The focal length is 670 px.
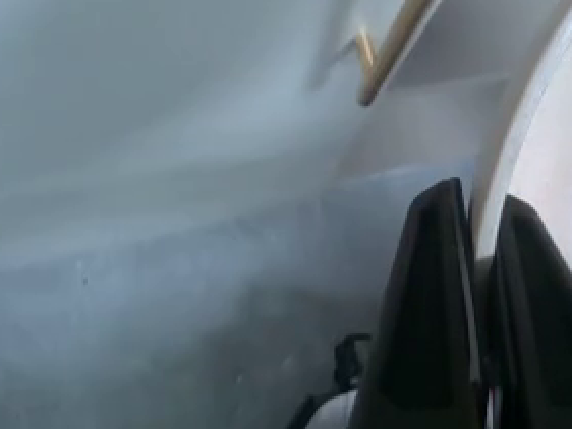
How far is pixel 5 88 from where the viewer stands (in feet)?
1.203

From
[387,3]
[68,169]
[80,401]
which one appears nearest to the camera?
[387,3]

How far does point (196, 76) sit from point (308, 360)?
1.895 feet

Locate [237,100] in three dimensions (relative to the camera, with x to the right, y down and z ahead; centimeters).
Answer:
(-2.9, -7.5, 45.8)

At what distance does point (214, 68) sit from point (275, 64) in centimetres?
3.7

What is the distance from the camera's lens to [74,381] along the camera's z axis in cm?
86.3

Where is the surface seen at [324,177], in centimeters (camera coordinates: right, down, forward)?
(4.7, -4.2, 76.6)

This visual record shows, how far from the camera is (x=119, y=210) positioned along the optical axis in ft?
2.246

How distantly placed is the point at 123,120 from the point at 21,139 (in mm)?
58

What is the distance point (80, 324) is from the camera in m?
0.870

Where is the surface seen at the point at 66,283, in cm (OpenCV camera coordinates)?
(-26.0, 8.5, 87.2)

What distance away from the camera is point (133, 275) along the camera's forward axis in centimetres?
88.7

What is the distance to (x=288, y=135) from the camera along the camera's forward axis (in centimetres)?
56.1

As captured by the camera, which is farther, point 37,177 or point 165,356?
point 165,356

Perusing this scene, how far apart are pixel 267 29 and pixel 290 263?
22.72 inches

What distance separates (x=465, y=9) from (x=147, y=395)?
606mm

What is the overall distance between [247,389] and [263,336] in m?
0.071

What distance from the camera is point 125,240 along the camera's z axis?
885mm

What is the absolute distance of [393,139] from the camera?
85.0 centimetres

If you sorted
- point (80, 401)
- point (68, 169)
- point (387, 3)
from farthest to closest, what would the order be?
1. point (80, 401)
2. point (68, 169)
3. point (387, 3)

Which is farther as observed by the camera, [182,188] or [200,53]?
[182,188]

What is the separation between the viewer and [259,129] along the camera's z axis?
0.525 meters

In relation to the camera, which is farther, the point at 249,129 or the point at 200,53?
the point at 249,129
